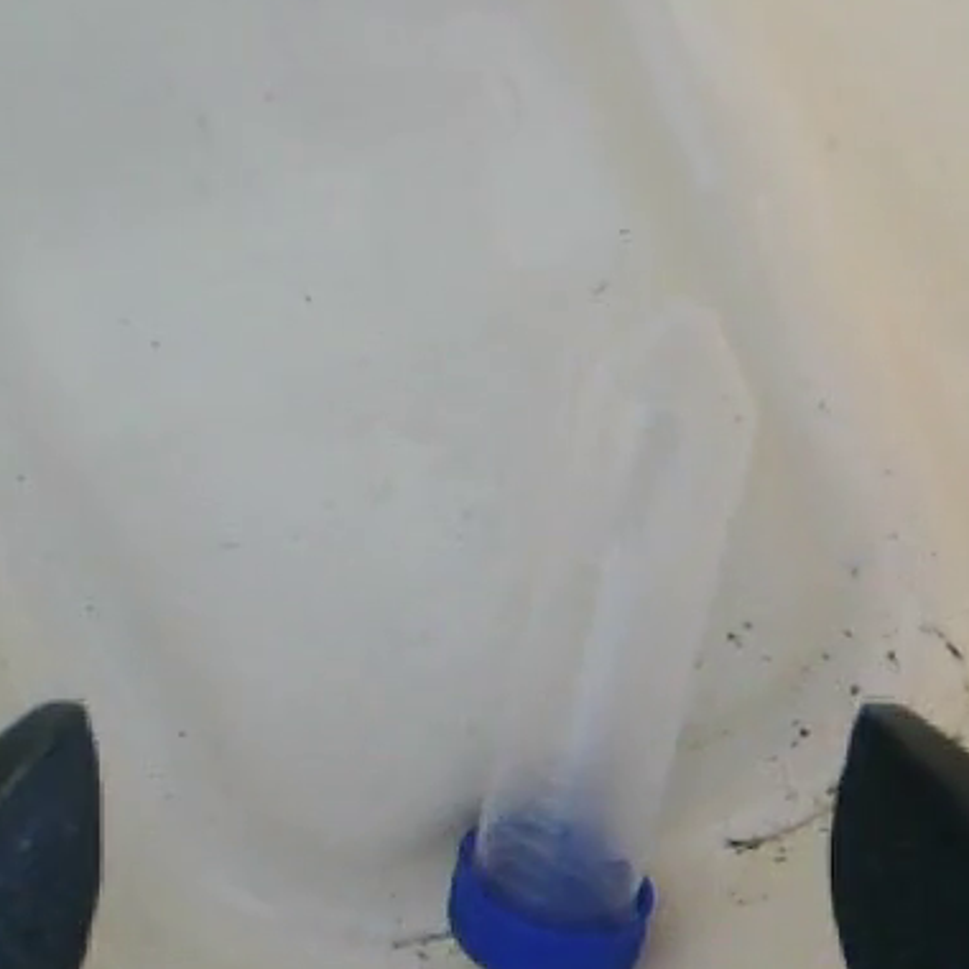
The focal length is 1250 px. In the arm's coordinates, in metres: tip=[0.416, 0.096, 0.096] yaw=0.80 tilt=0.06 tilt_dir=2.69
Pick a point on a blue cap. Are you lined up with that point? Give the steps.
Blue cap: at (569, 962)
Going straight down, the gripper lands at: (481, 494)
Error right in the image ≈ 0.017 m
Error up in the image ≈ -0.072 m
Image right, in the arm's axes = (cos(yaw), sin(yaw)) = (cos(0.80), sin(0.80)) = (0.697, 0.717)
Image up, in the arm's axes = (-sin(yaw), cos(yaw)) = (-0.717, 0.697)
Move = error right × image right + error up × image up = 0.017 × (0.697, 0.717) + (-0.072) × (-0.717, 0.697) = (0.063, -0.038) m
Goal = tip + move = (0.416, 0.096) + (0.063, -0.038) = (0.479, 0.058) m
Distance to move = √(0.063² + (-0.038)²) = 0.074 m
Lined up (within 0.02 m)? 0.074 ≥ 0.02, so no
